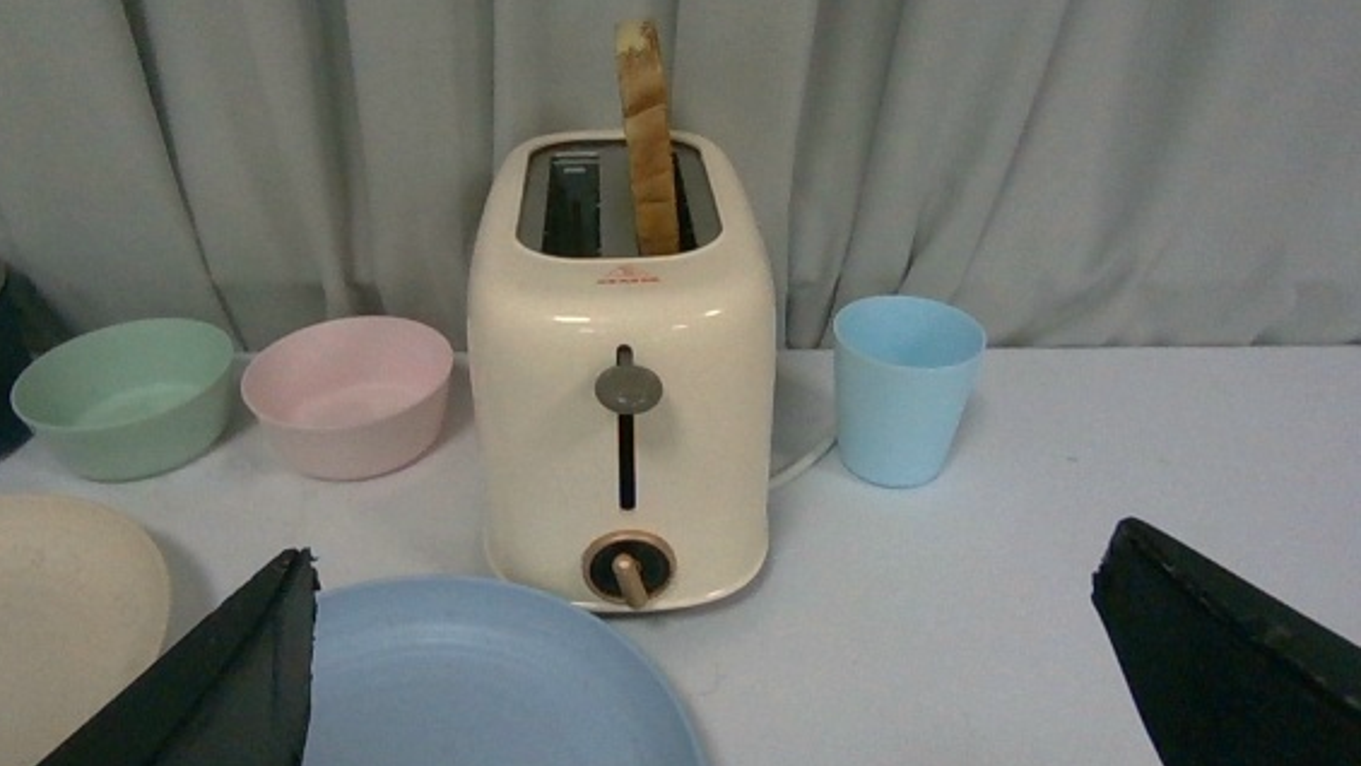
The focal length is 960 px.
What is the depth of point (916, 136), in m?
0.518
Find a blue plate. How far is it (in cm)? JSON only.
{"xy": [502, 755], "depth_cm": 36.6}
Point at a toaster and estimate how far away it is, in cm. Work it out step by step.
Position in the image: (625, 364)
Edge pixels: (470, 370), (774, 370)
Span in the image = 774 − 470 = 304 px
True span ≈ 12.0 cm
Distance from the camera = focal length × true span / span in the image = 960 × 12.0 / 304 = 37.9 cm
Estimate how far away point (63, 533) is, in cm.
45.4
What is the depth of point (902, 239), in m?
0.560
